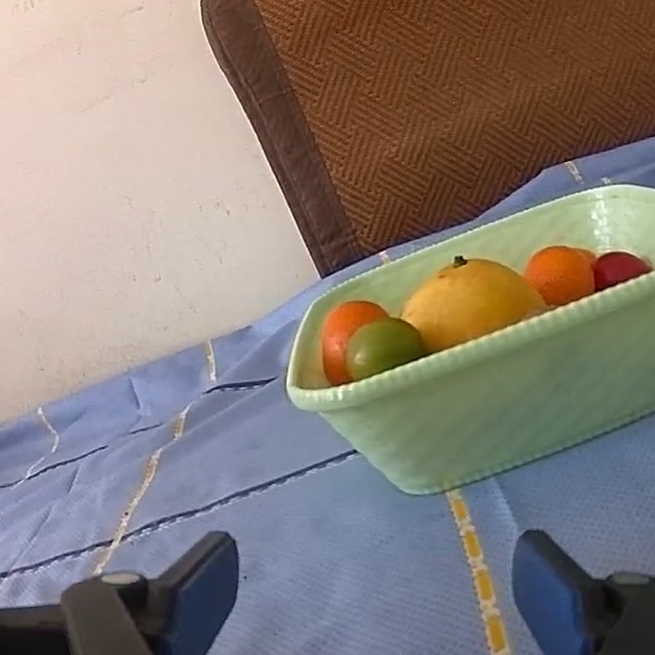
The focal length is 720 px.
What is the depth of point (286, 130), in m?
0.480
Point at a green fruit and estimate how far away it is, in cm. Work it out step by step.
Position in the image: (385, 343)
Edges: (346, 359), (418, 331)
Apparent size = sqrt((418 - 346)^2 + (359 - 331)^2) = 77 px
Actual size: about 2.6 cm
Depth = focal length * actual size / apparent size = 720 * 2.6 / 77 = 24.3 cm
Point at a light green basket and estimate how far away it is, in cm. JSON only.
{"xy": [561, 378], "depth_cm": 21.9}
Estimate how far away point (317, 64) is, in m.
0.461
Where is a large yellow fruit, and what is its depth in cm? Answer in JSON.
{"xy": [471, 299], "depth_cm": 25.4}
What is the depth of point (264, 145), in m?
0.485
